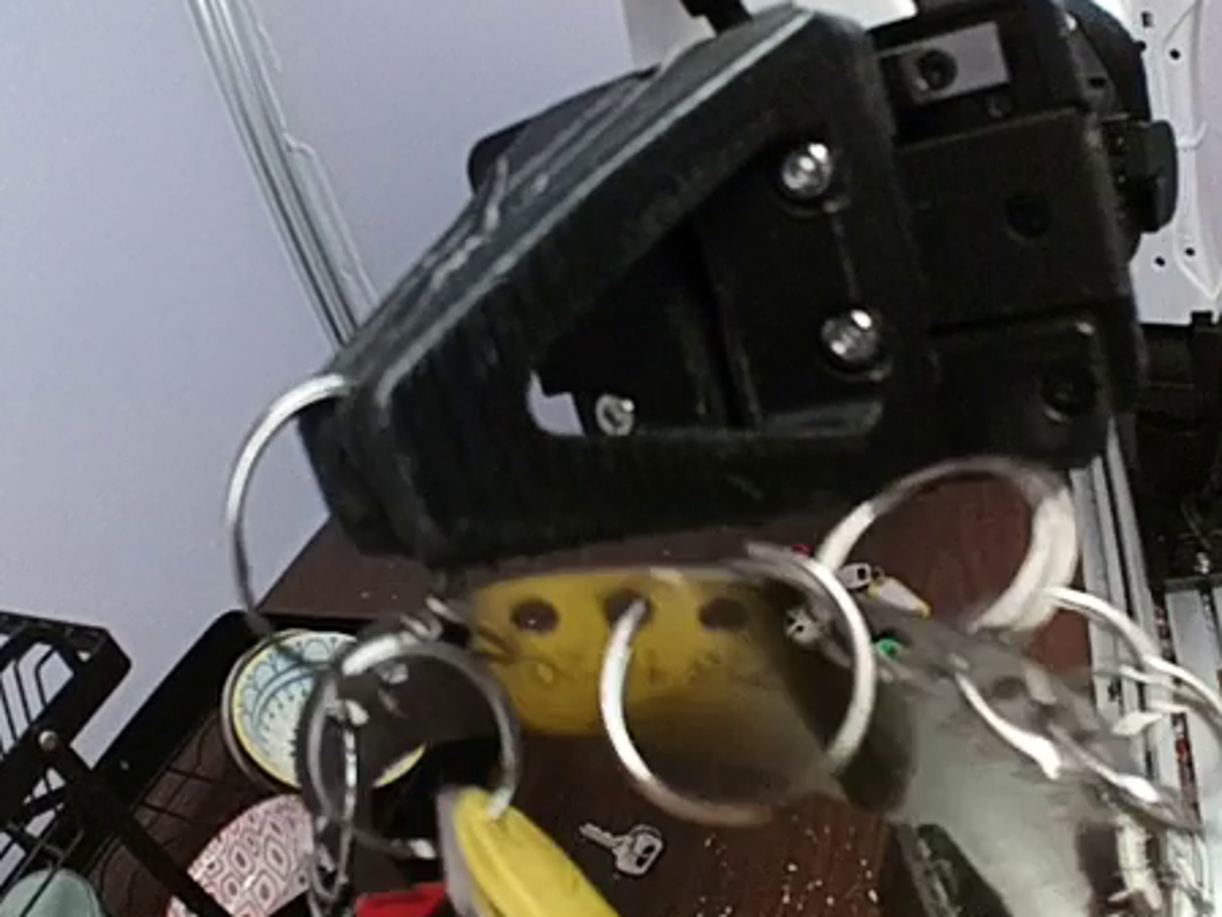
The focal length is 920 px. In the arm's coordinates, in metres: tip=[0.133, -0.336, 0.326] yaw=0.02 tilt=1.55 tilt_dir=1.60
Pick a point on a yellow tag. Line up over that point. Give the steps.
Yellow tag: at (540, 902)
Going straight down, the gripper lands at: (717, 864)
Error right in the image ≈ -0.012 m
Error up in the image ≈ -0.014 m
Image right, in the arm's axes = (cos(yaw), sin(yaw)) = (cos(0.02), sin(0.02)) = (1.000, 0.020)
Image up, in the arm's axes = (-sin(yaw), cos(yaw)) = (-0.020, 1.000)
Move = error right * image right + error up * image up = -0.012 * (1.000, 0.020) + (-0.014) * (-0.020, 1.000) = (-0.012, -0.014) m
New position = tip + move = (0.133, -0.336) + (-0.012, -0.014) = (0.121, -0.350) m
Length of the move = sqrt((-0.012)^2 + (-0.014)^2) = 0.018 m
Already lined up (within 0.02 m)? 0.018 < 0.02, so yes
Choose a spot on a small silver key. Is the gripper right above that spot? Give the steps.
Small silver key: at (638, 847)
Going straight down, the gripper lands at: (717, 864)
Error right in the image ≈ -0.135 m
Error up in the image ≈ 0.234 m
Image right, in the arm's axes = (cos(yaw), sin(yaw)) = (cos(0.02), sin(0.02)) = (1.000, 0.020)
Image up, in the arm's axes = (-sin(yaw), cos(yaw)) = (-0.020, 1.000)
Move = error right * image right + error up * image up = -0.135 * (1.000, 0.020) + 0.234 * (-0.020, 1.000) = (-0.140, 0.231) m
New position = tip + move = (0.133, -0.336) + (-0.140, 0.231) = (-0.007, -0.105) m
Length of the move = sqrt((-0.140)^2 + 0.231^2) = 0.270 m
Lined up (within 0.02 m)? 0.270 >= 0.02, so no
